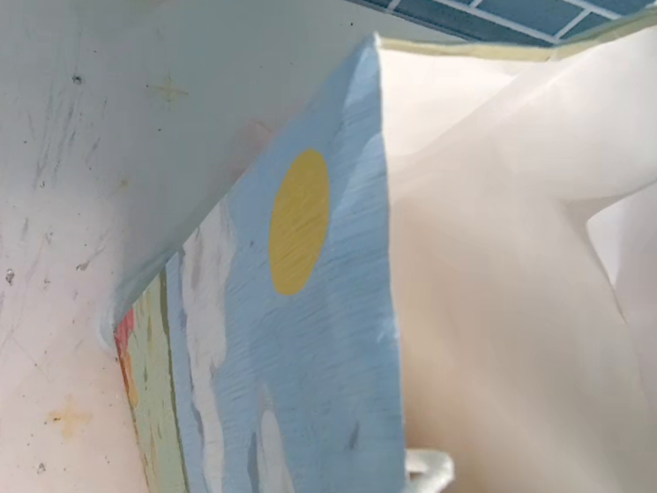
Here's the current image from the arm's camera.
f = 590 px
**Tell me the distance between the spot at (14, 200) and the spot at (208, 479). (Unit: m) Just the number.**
0.229

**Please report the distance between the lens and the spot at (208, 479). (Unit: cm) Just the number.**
21.0

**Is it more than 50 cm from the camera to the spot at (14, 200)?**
no

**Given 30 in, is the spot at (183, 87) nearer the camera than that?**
yes

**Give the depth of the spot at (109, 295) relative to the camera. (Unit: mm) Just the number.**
354

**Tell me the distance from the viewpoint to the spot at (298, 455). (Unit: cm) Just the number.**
14.0

